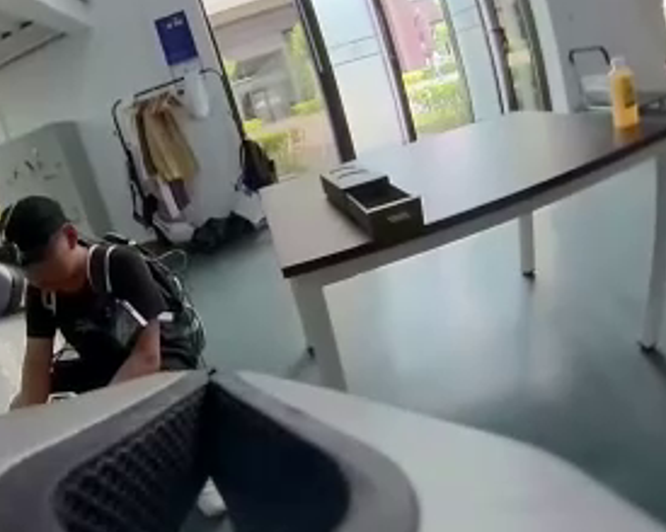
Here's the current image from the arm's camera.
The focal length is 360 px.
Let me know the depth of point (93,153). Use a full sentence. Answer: Point (93,153) appears at a camera distance of 9.0 ft.
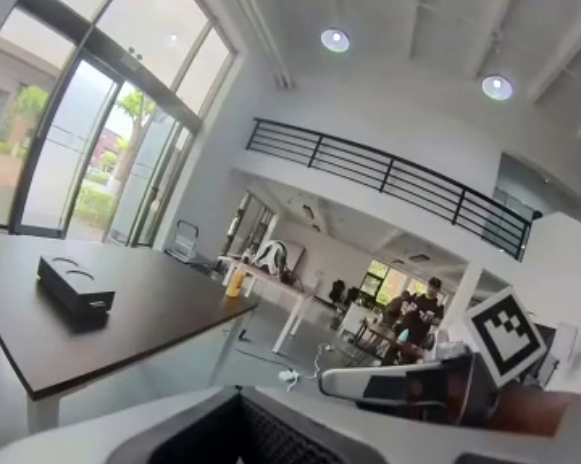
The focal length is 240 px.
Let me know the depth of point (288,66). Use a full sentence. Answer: Point (288,66) appears at a camera distance of 17.5 ft.
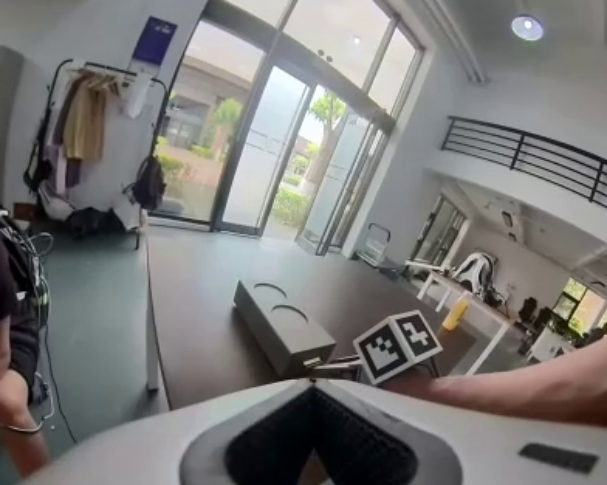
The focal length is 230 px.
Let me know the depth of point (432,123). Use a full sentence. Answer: Point (432,123) appears at a camera distance of 13.0 ft.
